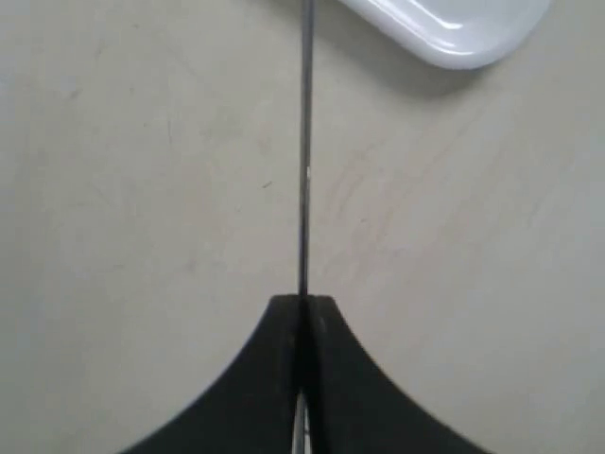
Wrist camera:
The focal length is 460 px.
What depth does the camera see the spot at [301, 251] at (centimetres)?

approx. 20.1 cm

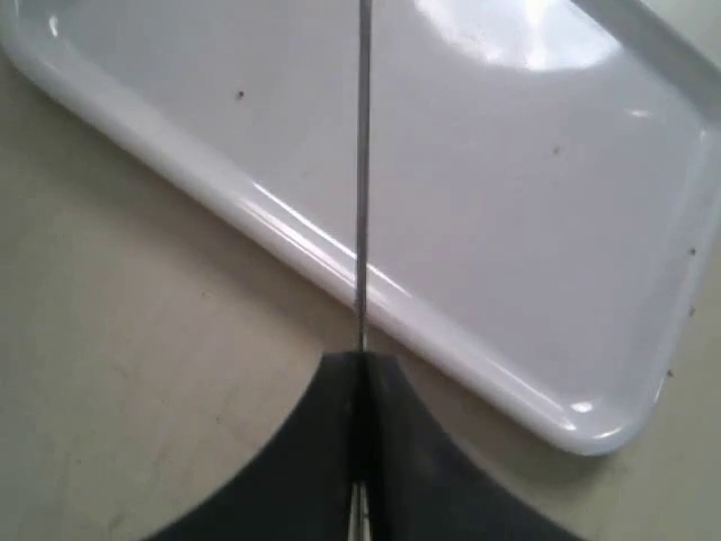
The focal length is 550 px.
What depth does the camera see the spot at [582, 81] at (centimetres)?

approx. 23.8 cm

